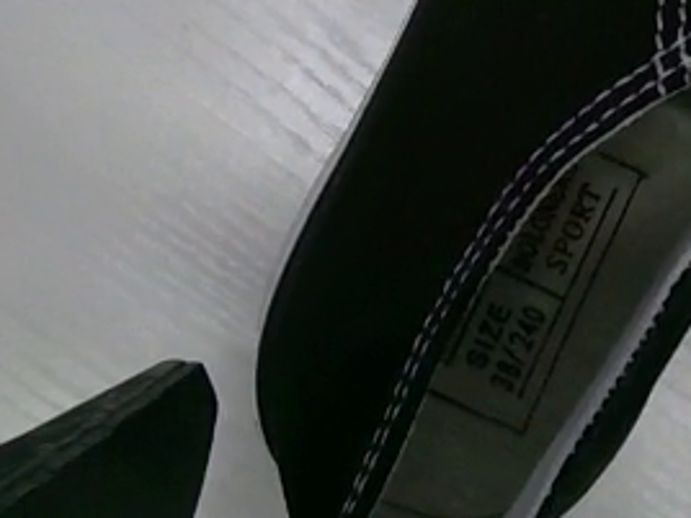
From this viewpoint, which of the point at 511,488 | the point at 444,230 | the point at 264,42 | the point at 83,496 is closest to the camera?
the point at 83,496

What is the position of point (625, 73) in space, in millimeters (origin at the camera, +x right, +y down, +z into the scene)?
(35, -23, 122)

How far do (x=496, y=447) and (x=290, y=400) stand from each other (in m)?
0.040

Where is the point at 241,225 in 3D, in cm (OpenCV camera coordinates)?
(-1.8, -0.6, 19.1)

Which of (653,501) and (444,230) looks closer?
(444,230)

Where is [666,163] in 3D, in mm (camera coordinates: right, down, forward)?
(56, -17, 169)

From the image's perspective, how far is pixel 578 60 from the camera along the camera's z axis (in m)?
0.127

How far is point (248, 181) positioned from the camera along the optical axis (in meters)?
0.190

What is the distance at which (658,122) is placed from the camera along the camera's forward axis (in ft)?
0.557

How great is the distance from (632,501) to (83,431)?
0.111 meters

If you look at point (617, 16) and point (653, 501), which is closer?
point (617, 16)

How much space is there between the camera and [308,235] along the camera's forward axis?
0.159 m

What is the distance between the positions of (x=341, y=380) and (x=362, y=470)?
0.061 ft

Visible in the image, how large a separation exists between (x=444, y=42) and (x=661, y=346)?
54mm

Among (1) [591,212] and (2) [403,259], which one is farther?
(1) [591,212]

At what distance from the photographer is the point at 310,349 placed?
0.491ft

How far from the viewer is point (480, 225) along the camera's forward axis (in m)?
0.131

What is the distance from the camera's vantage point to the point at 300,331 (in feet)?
0.502

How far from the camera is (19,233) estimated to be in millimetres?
195

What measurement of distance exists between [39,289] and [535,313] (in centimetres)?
9.0

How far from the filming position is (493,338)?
0.172 m

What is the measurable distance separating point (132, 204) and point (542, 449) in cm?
8.6

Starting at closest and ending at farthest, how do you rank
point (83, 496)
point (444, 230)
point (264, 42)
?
point (83, 496) < point (444, 230) < point (264, 42)
